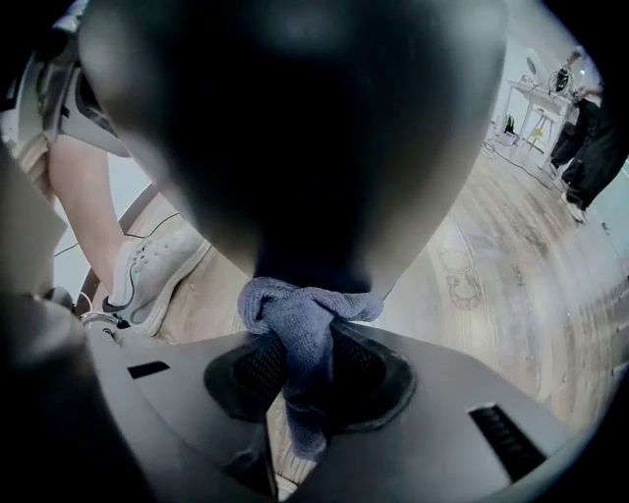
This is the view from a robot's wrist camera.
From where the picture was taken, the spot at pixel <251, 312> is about 0.083 meters away.
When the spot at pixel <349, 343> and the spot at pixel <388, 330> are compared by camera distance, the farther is the spot at pixel <388, 330>.
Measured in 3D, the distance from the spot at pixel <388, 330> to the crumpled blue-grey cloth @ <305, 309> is 0.144 meters.
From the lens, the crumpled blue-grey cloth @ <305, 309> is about 0.080 meters away.
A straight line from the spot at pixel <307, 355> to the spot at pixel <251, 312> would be 0.041 meters long.
